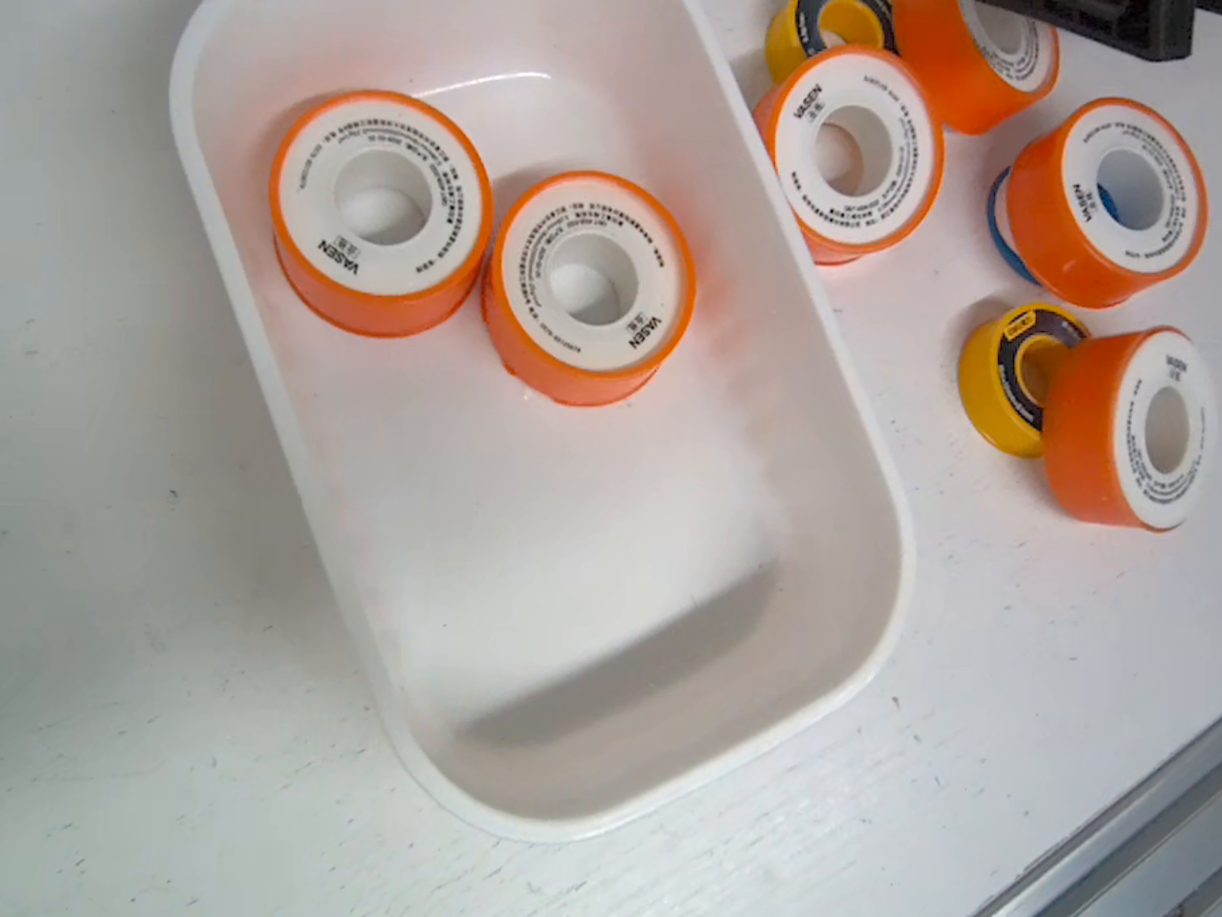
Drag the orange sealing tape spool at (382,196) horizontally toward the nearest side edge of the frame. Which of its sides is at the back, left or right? right
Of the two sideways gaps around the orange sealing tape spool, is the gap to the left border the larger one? no
